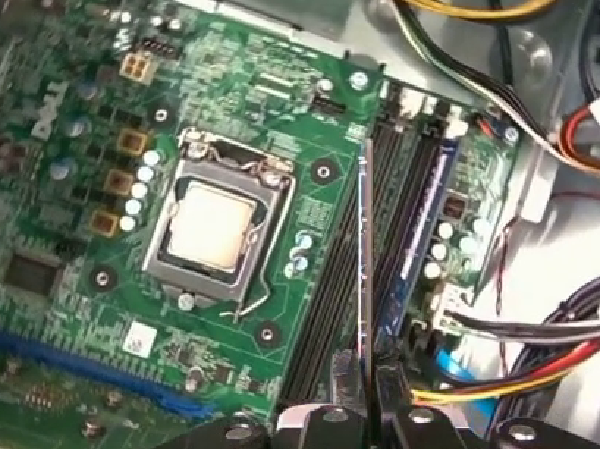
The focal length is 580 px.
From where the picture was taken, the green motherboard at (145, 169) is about 24.6cm away.
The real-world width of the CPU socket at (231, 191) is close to 5.0cm.
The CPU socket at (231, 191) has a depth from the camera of 25.0cm.
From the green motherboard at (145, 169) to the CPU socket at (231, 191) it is 3.7cm.
